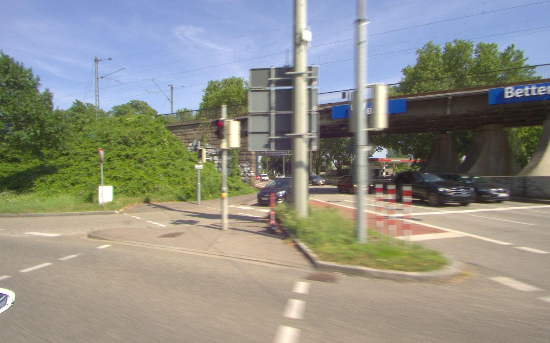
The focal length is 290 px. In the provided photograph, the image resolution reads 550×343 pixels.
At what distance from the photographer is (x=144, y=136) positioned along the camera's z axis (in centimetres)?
2553

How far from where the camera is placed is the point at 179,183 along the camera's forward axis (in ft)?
66.1

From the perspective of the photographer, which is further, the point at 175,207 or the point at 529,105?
the point at 529,105

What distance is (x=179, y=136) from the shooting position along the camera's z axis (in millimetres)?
26273

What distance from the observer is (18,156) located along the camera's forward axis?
1078 inches

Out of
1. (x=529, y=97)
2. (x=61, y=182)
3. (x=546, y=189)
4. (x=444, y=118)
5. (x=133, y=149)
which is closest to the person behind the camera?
(x=546, y=189)

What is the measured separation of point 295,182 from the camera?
346 inches

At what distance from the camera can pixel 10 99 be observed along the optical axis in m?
17.5

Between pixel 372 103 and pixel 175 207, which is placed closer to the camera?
pixel 372 103

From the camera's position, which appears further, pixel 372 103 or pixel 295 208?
pixel 295 208

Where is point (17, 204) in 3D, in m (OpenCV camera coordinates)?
(-12.03, 1.47, 13.61)

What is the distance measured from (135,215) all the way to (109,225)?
305 cm

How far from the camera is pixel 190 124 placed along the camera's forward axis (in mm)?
27823

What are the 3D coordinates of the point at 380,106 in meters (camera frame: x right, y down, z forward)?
(2.05, -1.21, 5.71)

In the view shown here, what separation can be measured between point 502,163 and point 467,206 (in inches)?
420

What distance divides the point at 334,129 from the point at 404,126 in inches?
227

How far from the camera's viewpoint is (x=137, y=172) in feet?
67.2

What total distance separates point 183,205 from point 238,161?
10.5 metres

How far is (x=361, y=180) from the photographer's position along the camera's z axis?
5744 mm

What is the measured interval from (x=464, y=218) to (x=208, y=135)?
2128 cm

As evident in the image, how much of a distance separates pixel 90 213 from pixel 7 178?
14059 mm

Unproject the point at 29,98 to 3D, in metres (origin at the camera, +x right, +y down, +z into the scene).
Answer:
(-14.22, -4.03, 17.01)

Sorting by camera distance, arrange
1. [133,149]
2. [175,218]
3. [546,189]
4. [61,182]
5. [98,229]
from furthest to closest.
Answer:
1. [133,149]
2. [61,182]
3. [546,189]
4. [175,218]
5. [98,229]
